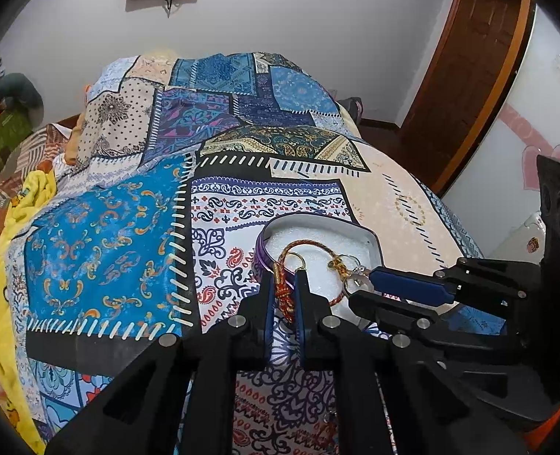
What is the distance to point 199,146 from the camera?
30.3 centimetres

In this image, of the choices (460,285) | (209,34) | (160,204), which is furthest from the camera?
(209,34)

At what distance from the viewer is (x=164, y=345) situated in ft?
0.208

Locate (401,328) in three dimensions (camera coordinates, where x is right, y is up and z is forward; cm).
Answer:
(6.0, -5.1, 9.3)

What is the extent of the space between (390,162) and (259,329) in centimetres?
36.5

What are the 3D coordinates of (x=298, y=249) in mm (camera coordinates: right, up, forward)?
(14, -16, 166)

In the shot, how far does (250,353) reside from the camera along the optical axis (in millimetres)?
69

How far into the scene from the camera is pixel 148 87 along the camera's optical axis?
1.315 feet

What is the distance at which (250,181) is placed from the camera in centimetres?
22.6

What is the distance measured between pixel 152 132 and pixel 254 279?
0.411 metres

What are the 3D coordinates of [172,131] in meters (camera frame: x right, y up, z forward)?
(-0.213, 0.188, 0.382)

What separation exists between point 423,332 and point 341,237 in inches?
4.26

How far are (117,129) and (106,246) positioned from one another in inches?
13.93

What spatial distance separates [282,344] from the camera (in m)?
0.139

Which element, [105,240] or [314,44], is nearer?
[105,240]

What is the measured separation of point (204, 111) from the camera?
16.56 inches

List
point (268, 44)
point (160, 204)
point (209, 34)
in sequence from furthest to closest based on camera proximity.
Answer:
point (268, 44)
point (209, 34)
point (160, 204)

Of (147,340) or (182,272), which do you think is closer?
(147,340)

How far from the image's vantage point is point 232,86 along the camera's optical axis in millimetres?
548

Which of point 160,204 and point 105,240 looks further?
point 160,204

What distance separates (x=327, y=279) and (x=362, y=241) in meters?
0.050

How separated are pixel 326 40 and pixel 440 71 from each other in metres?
1.048

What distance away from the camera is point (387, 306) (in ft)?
0.351
